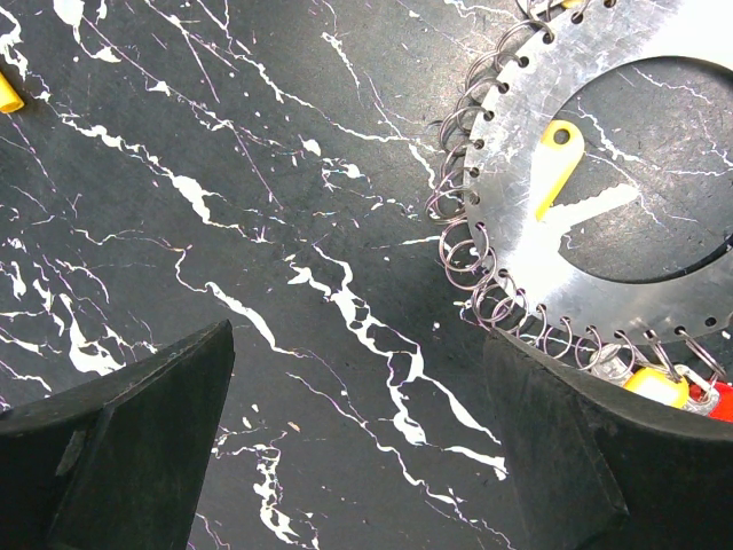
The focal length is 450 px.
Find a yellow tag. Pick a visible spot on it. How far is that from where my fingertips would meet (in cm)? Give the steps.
Where the fingertips would meet: pixel (352, 335), depth ≈ 14.9 cm
Yellow tag: pixel (558, 155), depth ≈ 18.0 cm
Ahead = object depth - fingertip depth = 18.0 - 14.9 = 3.1 cm
Right of the fingertips ≈ 8.2 cm
Down from the fingertips ≈ -6.8 cm
Total distance = √(ahead² + right² + down²) = √(3.1² + 8.2² + (-6.8)²) = 11.1 cm
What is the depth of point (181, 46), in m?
0.211
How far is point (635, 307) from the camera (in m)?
0.187
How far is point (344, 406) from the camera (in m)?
0.235
